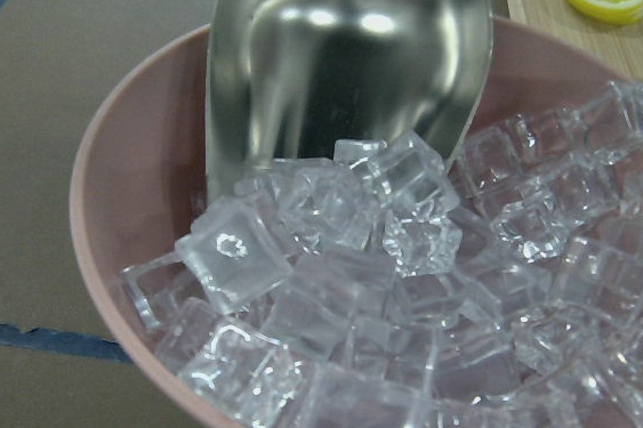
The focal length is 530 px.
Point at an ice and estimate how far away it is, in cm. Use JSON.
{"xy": [231, 252], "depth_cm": 17.2}
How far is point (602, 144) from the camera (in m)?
0.213
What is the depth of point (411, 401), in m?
0.166
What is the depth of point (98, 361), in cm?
22.2
